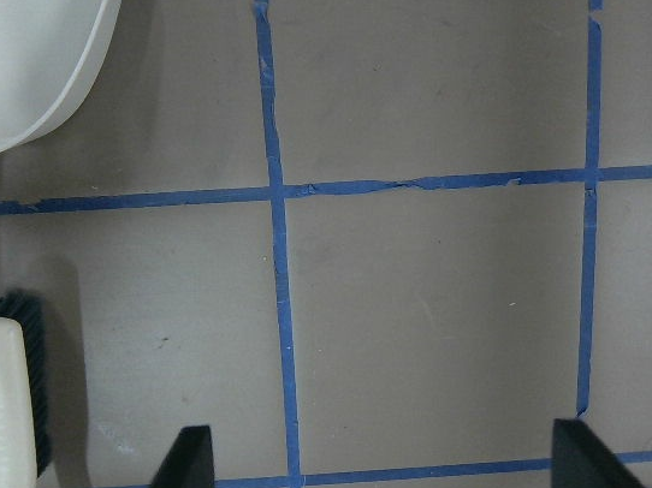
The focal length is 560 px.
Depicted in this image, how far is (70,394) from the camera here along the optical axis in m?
0.447

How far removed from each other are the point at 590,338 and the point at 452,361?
4.37 inches

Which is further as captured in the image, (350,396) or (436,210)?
(350,396)

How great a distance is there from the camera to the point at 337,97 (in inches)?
15.87

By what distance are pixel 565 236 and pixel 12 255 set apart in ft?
1.377

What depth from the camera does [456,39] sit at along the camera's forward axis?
396 millimetres

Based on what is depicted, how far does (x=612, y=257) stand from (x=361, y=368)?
0.214m

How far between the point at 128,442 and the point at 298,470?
5.50 inches

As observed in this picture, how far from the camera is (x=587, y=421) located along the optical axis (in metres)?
0.458

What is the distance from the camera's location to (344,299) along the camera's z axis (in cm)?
43.4

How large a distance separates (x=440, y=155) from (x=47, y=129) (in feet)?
0.917

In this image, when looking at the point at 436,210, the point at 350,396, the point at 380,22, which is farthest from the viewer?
the point at 350,396

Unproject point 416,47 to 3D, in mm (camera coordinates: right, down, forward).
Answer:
(65, -141, 397)

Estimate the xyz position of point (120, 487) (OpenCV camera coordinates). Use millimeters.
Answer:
(-168, 199, 464)

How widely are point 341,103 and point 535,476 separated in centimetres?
34.5

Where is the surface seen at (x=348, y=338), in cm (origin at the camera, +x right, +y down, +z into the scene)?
(1.8, 7.4, 44.0)

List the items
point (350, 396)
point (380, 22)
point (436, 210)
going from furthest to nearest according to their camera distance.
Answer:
point (350, 396) > point (436, 210) > point (380, 22)

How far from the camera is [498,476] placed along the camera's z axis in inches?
18.37

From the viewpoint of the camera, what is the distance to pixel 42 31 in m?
0.391

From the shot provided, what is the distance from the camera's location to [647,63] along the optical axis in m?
0.401

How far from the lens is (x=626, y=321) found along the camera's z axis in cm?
44.1

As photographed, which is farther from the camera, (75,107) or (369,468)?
(369,468)

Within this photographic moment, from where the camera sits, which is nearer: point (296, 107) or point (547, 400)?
point (296, 107)
